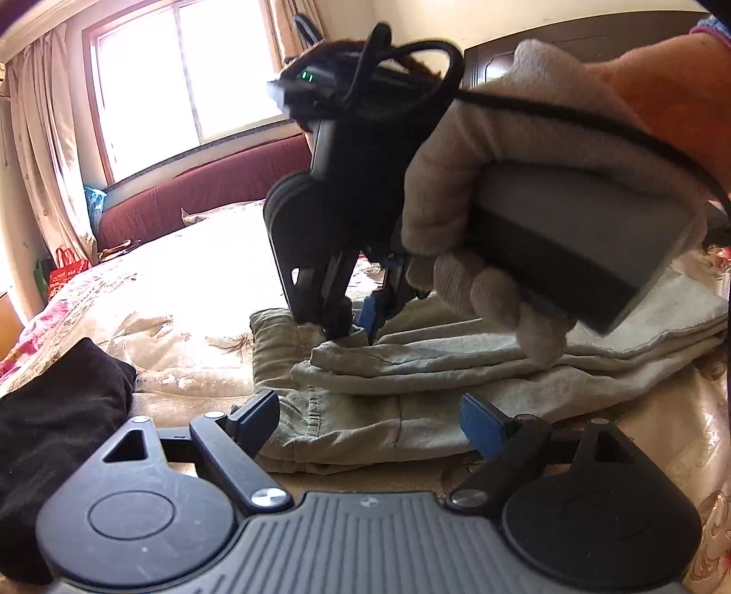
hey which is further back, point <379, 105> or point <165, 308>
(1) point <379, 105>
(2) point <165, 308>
(2) point <165, 308>
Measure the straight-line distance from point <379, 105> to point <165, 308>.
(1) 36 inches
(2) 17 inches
(2) 17 inches
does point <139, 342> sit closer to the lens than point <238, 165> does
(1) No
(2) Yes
(2) Yes
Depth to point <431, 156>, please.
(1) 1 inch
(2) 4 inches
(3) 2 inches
(2) 4 inches
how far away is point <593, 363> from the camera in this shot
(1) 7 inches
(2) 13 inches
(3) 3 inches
(1) 7 inches
